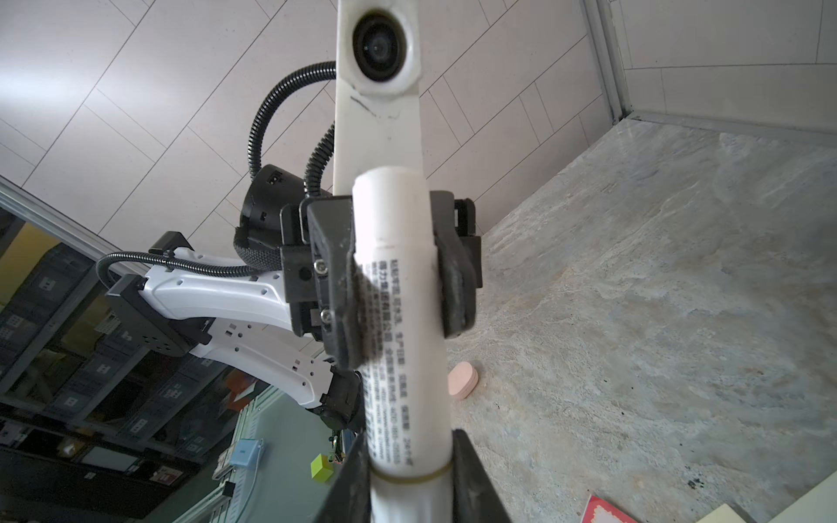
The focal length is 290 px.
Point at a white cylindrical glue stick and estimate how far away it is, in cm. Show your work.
Position in the image: (396, 258)
Opposite edges: (363, 348), (444, 342)
Span in the image = sqrt((444 - 363)**2 + (348 - 342)**2) = 81 px
Real span ~ 2.1 cm
Distance = focal length * real span / span in the image = 290 * 2.1 / 81 = 7.5 cm
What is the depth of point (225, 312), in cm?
31.6
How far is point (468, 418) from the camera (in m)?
0.462
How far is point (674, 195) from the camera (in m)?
0.455
